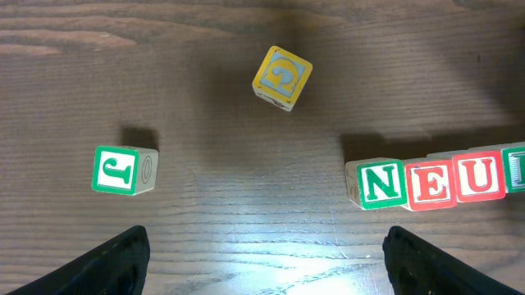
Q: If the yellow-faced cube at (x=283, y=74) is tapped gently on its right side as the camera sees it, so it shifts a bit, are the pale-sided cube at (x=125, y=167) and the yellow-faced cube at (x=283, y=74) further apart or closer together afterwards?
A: Closer together.
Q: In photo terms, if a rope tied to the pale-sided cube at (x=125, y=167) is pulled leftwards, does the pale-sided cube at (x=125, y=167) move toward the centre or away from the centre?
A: Away from the centre.
